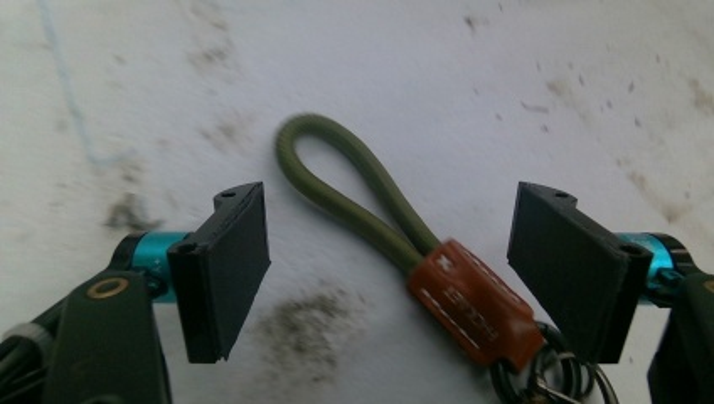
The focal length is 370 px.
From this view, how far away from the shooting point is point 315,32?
0.516 ft

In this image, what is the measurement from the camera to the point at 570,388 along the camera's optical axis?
105 mm

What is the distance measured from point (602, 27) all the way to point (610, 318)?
0.18 metres

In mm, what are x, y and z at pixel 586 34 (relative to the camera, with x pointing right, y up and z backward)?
(117, 84, -182)

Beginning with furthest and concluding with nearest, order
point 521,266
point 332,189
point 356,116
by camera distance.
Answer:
point 356,116
point 332,189
point 521,266

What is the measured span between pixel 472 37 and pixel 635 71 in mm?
82

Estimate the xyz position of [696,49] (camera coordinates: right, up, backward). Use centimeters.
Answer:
(17.7, 7.9, -18.9)

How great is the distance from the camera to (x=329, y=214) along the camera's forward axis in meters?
0.12

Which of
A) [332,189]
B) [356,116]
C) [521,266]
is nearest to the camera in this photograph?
[521,266]

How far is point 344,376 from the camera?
0.332 feet

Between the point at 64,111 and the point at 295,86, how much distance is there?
80 mm

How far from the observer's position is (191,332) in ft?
0.21

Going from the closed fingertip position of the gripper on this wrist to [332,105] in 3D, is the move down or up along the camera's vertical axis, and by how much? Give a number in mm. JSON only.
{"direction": "up", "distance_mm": 44}

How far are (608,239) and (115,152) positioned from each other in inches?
5.53

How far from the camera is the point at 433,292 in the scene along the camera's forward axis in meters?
0.10

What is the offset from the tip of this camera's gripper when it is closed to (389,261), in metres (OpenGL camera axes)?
(0.000, -0.013, -0.004)

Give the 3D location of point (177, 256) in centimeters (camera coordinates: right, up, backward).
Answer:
(-3.0, -1.0, -6.2)

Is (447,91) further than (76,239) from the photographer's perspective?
Yes

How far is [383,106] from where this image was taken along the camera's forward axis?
0.14 m

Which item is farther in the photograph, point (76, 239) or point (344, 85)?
point (344, 85)

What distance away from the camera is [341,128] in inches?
5.10

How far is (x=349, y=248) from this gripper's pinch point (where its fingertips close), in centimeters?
1.6

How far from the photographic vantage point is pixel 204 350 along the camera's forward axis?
2.63 inches

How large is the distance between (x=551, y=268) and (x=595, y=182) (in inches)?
3.23

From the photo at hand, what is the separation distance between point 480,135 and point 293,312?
9.7 cm

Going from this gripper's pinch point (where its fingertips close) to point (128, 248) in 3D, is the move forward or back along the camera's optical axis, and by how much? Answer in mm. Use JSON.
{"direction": "back", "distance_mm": 40}

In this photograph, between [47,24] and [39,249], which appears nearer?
[39,249]
